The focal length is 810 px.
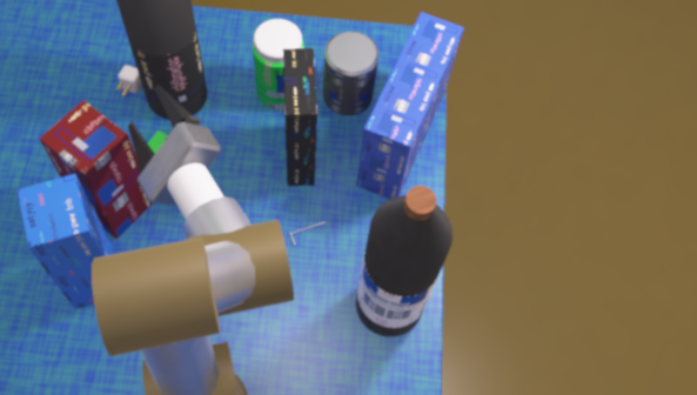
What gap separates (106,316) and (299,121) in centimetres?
40.6

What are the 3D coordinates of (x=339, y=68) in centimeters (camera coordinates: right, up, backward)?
(-1.3, 17.3, -109.1)

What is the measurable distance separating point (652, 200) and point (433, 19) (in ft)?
3.56

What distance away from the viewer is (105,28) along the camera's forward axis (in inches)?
48.52

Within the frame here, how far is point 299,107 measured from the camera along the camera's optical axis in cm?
96.9

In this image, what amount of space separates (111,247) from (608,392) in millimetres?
1146

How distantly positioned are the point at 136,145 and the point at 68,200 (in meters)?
0.10

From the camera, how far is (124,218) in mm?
1062

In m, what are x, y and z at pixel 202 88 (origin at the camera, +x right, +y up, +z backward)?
(-0.206, 0.154, -1.151)

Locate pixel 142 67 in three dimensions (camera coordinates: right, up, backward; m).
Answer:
(-0.270, 0.170, -1.066)

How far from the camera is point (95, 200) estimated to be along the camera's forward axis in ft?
3.22

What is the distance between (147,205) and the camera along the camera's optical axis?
1096 millimetres

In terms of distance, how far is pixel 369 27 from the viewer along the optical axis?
1261 mm

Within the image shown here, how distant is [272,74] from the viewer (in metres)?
1.10

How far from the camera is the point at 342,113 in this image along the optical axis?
3.866 ft

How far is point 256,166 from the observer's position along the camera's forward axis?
3.749 ft

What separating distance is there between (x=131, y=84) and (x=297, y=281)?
14.83 inches
